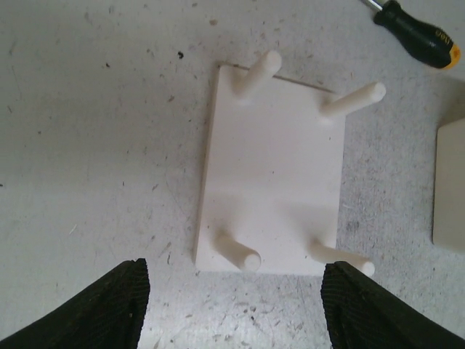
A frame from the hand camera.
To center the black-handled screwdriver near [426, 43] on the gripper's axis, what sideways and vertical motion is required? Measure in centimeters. 18.6 cm to the right and 7.2 cm up.
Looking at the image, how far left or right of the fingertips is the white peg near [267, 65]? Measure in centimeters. 1.6 cm to the right.
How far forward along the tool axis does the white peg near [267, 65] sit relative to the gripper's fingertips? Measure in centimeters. 11.3 cm.
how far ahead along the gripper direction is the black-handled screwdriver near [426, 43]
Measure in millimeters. 240 mm.
